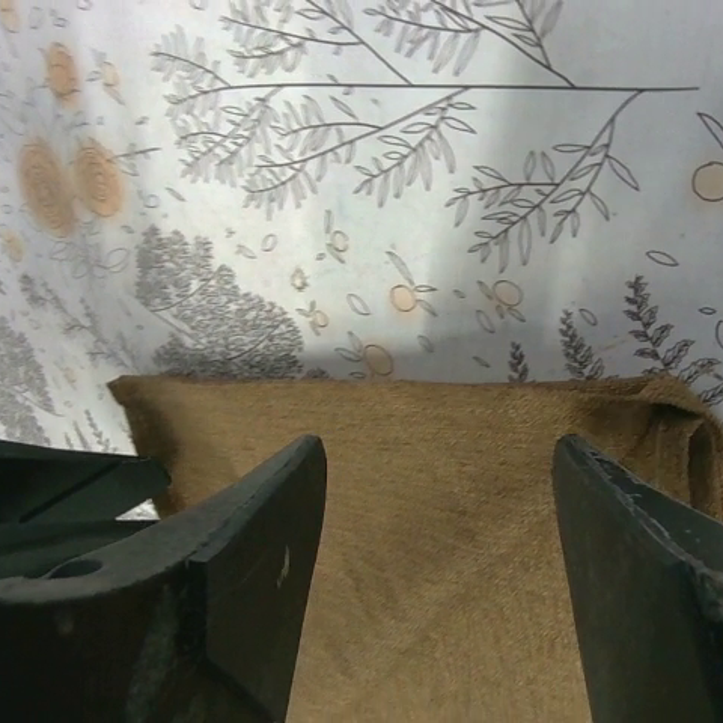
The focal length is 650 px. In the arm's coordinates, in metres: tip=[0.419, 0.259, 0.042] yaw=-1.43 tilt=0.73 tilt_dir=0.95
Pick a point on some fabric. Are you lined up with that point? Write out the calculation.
Fabric: pixel (437, 631)
Spot straight below the gripper: (500, 401)
Error right in the image ≈ -0.022 m
Error up in the image ≈ -0.092 m
Image right, in the arm's axes = (cos(yaw), sin(yaw)) = (cos(-1.43), sin(-1.43)) = (0.140, -0.990)
Image up, in the arm's axes = (-sin(yaw), cos(yaw)) = (0.990, 0.140)
Move = error right × image right + error up × image up = -0.022 × (0.140, -0.990) + (-0.092) × (0.990, 0.140) = (-0.094, 0.009) m
New position = tip + move = (0.419, 0.259) + (-0.094, 0.009) = (0.325, 0.268) m
Length of the move = √((-0.094)² + 0.009²) = 0.094 m
Lined up (within 0.02 m)? 0.094 ≥ 0.02, so no
